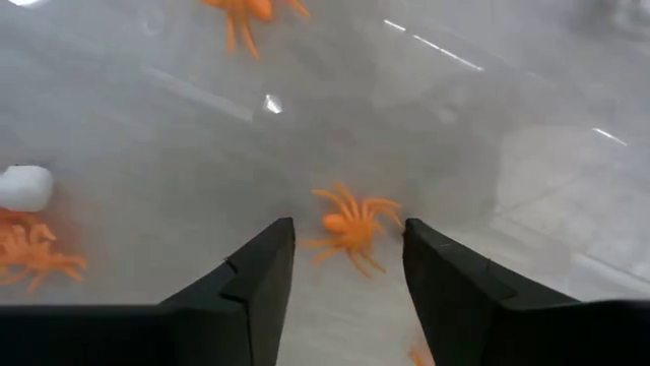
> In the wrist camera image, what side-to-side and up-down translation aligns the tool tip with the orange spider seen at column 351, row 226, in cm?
0.1 left; 0.3 up
